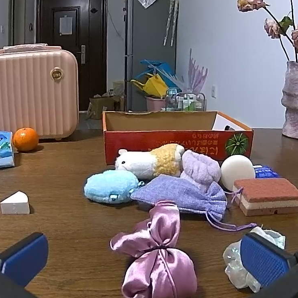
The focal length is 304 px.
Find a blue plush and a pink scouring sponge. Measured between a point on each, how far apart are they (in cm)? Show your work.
Blue plush: pixel (111, 186), depth ~ 45.4 cm
Pink scouring sponge: pixel (270, 197), depth ~ 42.6 cm
Gap in the image plane ~ 24.1 cm
Depth gap = 45.4 - 42.6 = 2.8 cm
Distance = sqrt(gap in the image plane**2 + depth gap**2) = sqrt(24.1**2 + 2.8**2) = 24.3 cm
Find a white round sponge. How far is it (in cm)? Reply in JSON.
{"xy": [237, 170], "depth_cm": 49.8}
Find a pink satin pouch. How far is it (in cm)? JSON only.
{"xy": [159, 262], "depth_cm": 26.0}
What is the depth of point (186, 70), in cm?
287.3
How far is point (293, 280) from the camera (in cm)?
7.6
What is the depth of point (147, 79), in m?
3.102
